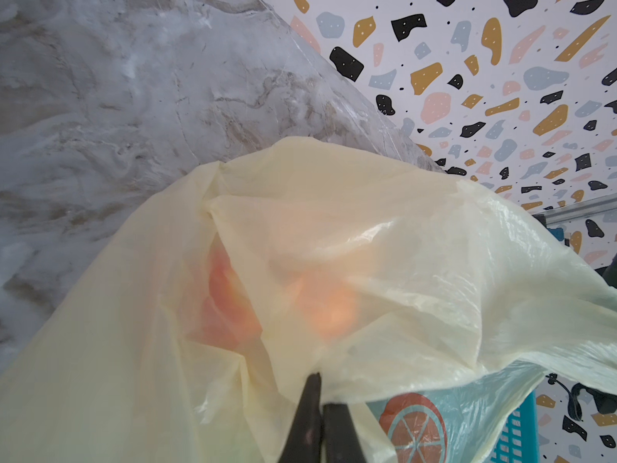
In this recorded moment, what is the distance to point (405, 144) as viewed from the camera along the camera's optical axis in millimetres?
476

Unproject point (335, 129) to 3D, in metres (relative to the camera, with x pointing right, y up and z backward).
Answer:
(0.039, 0.133, -0.368)

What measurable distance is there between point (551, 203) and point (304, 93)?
0.70 meters

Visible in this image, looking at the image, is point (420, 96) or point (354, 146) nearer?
point (354, 146)

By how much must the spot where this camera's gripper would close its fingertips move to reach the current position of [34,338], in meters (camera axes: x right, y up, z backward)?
(-0.168, -0.005, -0.072)

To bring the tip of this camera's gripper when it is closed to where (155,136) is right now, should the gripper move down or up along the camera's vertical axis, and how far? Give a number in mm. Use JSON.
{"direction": "up", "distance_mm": 129}

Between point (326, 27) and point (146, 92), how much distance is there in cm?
26.9

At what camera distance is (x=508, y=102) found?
16.67 inches

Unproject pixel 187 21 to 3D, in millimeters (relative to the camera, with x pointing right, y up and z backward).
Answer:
(-118, 193, -273)

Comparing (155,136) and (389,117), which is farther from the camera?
(389,117)

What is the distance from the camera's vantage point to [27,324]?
0.539 ft

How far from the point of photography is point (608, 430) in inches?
18.66

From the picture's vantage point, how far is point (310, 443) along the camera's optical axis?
0.201ft

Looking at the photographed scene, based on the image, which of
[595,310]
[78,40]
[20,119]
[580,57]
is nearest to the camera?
[595,310]

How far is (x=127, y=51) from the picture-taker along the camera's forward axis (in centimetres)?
23.4

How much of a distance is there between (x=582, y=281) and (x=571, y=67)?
0.38m

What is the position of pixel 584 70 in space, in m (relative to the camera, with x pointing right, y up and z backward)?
(0.407, 0.222, -0.362)

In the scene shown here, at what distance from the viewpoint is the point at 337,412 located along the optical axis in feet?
0.23

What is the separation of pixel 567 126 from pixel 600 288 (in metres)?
0.43

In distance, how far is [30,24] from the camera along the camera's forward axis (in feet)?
0.66

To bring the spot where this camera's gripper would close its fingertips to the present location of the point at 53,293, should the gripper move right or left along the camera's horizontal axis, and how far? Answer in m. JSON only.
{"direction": "left", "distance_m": 0.166}

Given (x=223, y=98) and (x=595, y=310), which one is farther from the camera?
(x=223, y=98)

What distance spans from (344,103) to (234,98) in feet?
0.59

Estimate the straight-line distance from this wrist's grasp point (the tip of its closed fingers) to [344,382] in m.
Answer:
0.01

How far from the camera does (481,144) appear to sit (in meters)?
0.51

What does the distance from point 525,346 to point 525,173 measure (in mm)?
574

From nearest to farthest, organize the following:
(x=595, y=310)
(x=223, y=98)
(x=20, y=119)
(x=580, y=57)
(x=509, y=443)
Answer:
(x=595, y=310) < (x=20, y=119) < (x=223, y=98) < (x=509, y=443) < (x=580, y=57)
